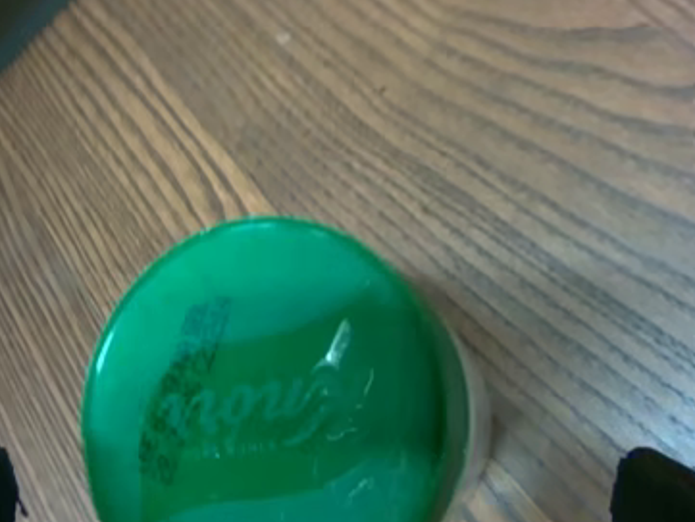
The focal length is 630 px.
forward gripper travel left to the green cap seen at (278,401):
8 millimeters
